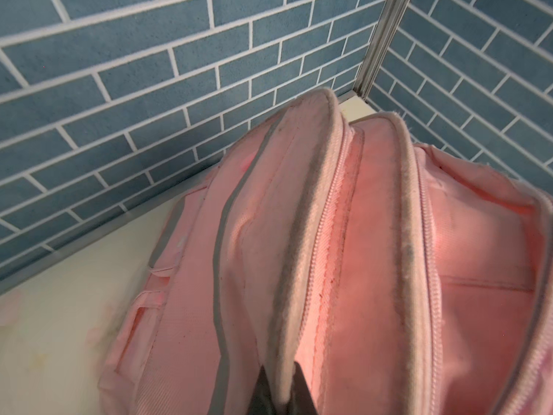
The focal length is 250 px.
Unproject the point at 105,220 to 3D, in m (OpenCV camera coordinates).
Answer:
(-0.305, 0.024, 0.446)

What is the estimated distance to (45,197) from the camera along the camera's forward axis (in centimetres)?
34.6

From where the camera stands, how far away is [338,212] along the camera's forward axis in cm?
12.2

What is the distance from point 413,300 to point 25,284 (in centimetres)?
52.0

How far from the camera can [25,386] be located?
1.016 ft

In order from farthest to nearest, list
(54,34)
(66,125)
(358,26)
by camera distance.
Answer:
(358,26), (66,125), (54,34)

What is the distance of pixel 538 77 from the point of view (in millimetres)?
441

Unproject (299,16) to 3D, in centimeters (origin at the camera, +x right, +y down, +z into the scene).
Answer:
(3.7, -28.6, 42.7)

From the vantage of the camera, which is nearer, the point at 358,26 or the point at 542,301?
the point at 542,301

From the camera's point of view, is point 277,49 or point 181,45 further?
point 277,49

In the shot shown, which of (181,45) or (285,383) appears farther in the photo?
(181,45)

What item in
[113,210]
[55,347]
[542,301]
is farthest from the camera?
[113,210]

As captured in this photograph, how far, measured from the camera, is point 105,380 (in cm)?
29.7

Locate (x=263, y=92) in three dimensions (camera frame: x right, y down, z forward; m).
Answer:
(-0.026, -0.199, 0.485)

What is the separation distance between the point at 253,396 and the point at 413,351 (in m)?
0.060

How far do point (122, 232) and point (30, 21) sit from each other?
0.273m

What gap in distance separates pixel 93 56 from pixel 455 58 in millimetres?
621

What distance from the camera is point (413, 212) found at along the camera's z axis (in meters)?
0.108

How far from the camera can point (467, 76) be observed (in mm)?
518

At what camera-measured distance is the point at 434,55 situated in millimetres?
549

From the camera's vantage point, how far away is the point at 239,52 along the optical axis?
1.302 feet

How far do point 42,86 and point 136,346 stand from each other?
27.9 cm

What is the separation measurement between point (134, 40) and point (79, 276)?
0.325 meters
